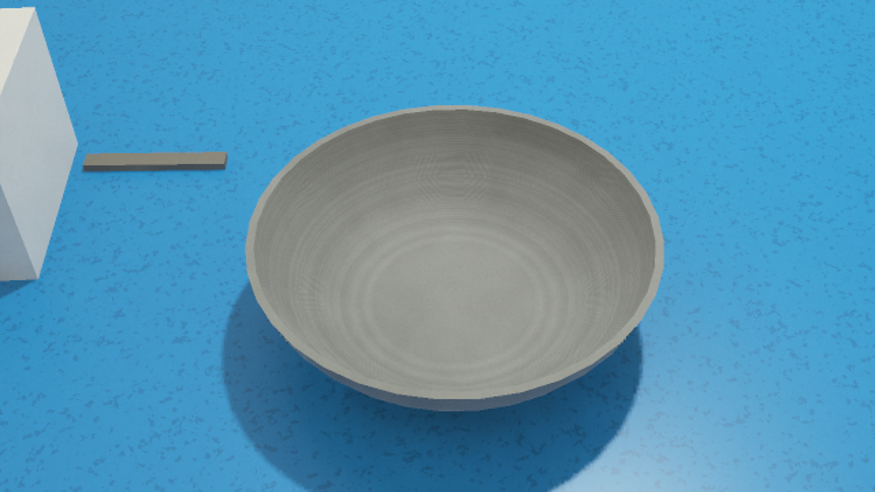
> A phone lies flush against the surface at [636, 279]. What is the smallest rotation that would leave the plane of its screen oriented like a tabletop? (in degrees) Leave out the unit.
60
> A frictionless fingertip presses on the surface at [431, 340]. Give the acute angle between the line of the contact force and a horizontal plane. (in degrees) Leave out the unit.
90
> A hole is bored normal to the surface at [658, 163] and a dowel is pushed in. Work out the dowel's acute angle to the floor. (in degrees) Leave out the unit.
90
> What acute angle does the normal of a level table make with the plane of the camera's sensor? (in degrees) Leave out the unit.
45
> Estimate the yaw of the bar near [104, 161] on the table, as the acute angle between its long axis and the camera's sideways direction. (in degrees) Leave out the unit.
1
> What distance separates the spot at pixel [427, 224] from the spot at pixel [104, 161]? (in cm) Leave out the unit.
15
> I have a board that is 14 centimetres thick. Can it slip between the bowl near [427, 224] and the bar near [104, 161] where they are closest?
Nope.
